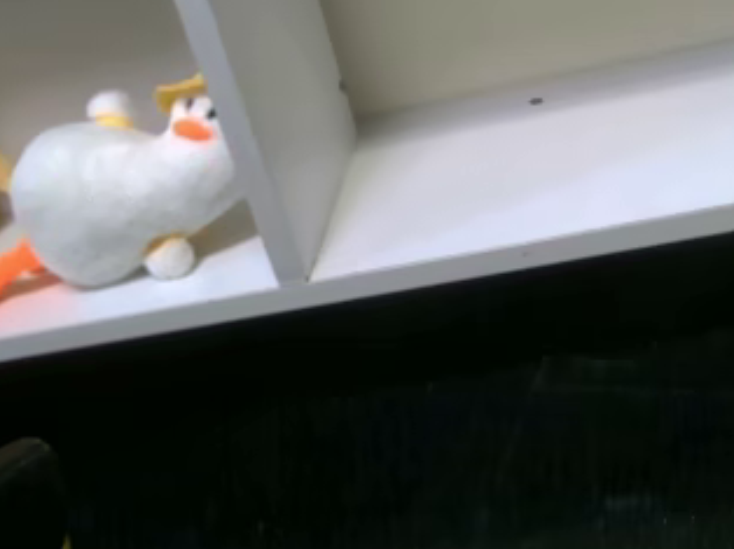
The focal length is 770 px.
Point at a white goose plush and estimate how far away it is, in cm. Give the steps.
Location: (122, 188)
Endpoints: (65, 125), (94, 286)
Size in pixels = sqrt((94 - 65)^2 + (286 - 125)^2) = 164 px
Actual size ≈ 7.5 cm
Depth = focal length * actual size / size in pixels = 770 * 7.5 / 164 = 35.2 cm
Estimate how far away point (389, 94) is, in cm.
49.6
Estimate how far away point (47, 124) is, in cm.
46.6
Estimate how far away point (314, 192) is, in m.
0.35
